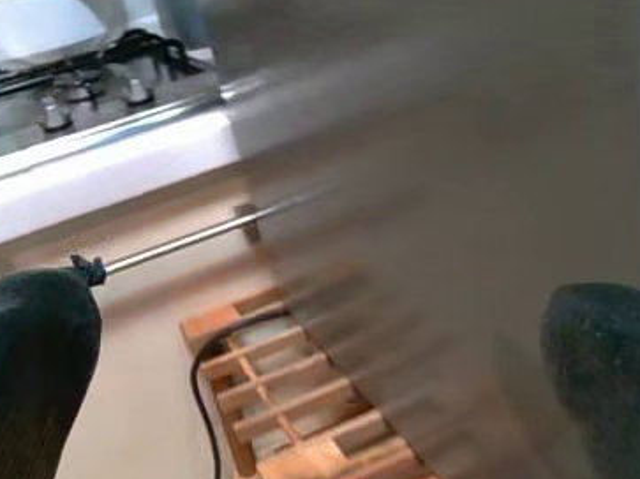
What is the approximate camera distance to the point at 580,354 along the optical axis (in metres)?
0.094

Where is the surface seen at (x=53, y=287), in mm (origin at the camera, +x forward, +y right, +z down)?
(87, -33, 6)

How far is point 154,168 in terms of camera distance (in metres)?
0.556

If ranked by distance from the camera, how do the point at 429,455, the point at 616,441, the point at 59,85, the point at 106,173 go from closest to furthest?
1. the point at 616,441
2. the point at 429,455
3. the point at 106,173
4. the point at 59,85

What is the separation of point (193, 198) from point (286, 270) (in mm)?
99

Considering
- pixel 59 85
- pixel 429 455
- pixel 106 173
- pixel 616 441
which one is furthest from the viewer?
pixel 59 85

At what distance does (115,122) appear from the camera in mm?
598

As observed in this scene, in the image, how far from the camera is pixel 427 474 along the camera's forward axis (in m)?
0.433

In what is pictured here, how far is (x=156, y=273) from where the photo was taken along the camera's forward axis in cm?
60.4

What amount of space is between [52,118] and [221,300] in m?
0.216

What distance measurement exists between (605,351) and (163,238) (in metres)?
0.533

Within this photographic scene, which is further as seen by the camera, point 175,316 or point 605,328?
point 175,316

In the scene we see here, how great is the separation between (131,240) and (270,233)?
0.382ft

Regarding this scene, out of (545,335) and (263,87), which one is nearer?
(545,335)

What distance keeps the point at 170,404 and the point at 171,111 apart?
0.877ft

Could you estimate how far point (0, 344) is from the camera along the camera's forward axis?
0.230ft

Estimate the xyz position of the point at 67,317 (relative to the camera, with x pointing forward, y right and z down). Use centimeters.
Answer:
(8.8, -3.2, 1.0)

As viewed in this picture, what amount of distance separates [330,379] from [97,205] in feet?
0.738

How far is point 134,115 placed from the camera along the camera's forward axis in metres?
0.601

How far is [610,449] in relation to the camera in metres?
0.089

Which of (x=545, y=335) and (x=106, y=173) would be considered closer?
(x=545, y=335)

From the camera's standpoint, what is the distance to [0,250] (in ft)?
1.776

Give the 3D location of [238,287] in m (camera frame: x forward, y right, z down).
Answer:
(0.638, -0.074, 0.043)
